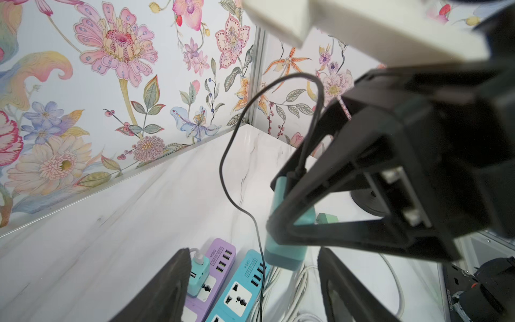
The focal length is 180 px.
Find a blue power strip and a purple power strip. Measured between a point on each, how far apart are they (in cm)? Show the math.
Blue power strip: at (233, 306), depth ≈ 26.9 cm
Purple power strip: at (220, 253), depth ≈ 33.1 cm
Gap in the image plane ≈ 5.4 cm
Depth gap = 33.1 − 26.9 = 6.2 cm
Total distance = √(gap in the image plane² + depth gap²) = √(5.4² + 6.2²) = 8.2 cm
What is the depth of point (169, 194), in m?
0.45
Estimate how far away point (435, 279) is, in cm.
38.5
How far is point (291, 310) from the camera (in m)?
0.30
